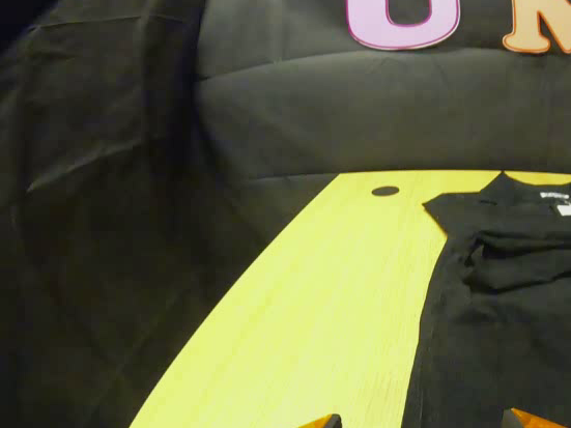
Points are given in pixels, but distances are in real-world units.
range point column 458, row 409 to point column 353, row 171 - 70.1 centimeters
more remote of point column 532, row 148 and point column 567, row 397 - Point column 532, row 148
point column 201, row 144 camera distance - 93.1 centimeters
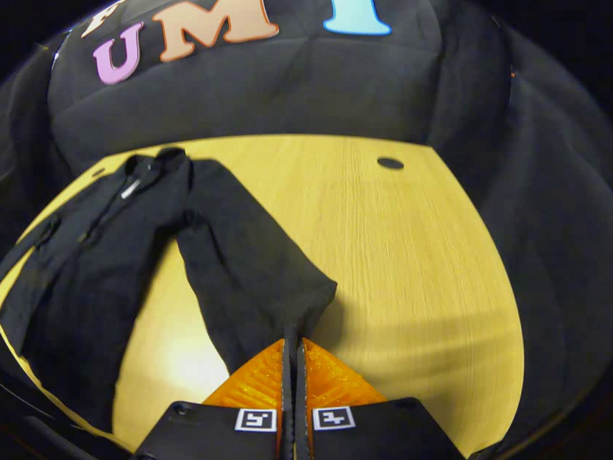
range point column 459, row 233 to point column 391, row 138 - 43.5 centimeters
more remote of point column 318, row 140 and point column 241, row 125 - Point column 241, row 125
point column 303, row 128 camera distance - 63.1 centimeters
